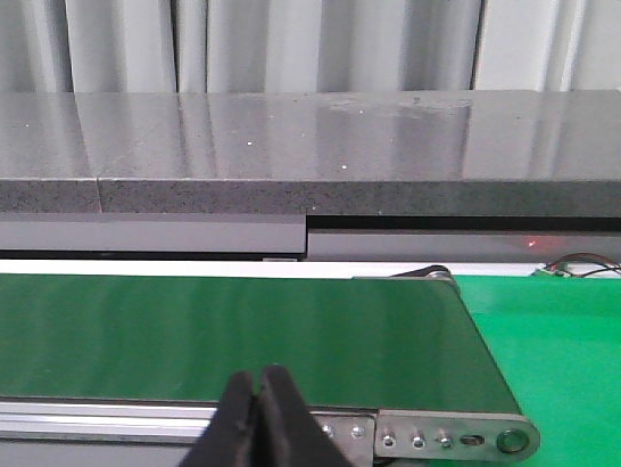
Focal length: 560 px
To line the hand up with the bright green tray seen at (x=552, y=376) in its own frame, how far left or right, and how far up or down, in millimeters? right: 218, then down: 158
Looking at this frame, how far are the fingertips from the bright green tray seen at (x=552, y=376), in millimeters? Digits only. 380
